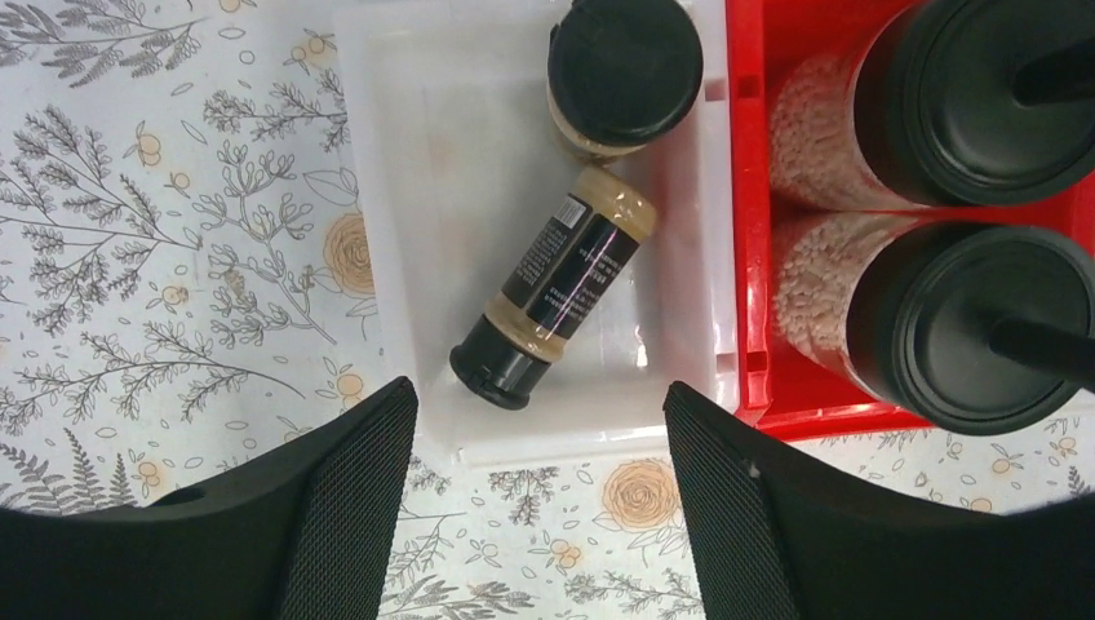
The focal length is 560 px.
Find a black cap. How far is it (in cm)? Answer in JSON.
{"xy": [625, 57], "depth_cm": 14.4}
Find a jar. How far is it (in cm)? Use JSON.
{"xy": [590, 238], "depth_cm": 21.9}
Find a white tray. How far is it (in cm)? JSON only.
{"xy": [465, 168], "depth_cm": 25.1}
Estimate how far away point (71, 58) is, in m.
0.24
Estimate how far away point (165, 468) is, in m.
0.28
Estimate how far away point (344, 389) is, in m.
0.27
